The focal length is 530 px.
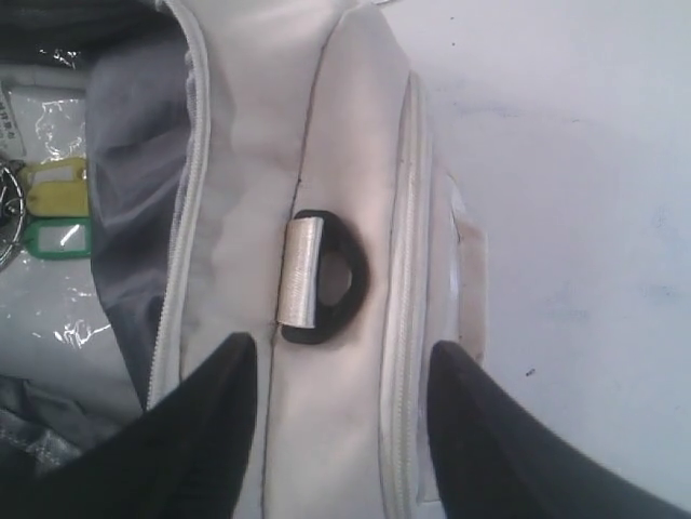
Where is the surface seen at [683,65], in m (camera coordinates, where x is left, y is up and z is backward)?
(-0.252, 0.126, -0.397)

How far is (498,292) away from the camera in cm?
36.2

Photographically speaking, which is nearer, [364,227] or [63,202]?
[364,227]

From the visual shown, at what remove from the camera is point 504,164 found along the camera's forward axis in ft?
1.26

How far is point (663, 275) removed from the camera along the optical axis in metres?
0.36

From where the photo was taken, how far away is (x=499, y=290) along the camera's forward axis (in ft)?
1.19

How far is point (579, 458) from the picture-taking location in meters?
0.08

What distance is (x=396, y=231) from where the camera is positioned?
178 millimetres

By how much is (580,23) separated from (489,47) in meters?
0.07

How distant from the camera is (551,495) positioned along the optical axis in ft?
0.21

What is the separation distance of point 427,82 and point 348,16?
21.8 cm

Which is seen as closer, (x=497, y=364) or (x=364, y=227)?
(x=364, y=227)

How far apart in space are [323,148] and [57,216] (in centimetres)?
20.0

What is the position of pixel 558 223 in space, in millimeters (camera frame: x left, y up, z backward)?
(-149, 9, -372)

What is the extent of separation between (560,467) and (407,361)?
94 millimetres

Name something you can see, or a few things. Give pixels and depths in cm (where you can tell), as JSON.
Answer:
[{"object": "black D-ring", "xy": [324, 276]}, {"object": "green tag", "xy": [62, 238], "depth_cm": 31.3}]

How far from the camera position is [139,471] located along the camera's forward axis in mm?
67

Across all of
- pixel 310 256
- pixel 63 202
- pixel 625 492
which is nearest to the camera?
pixel 625 492
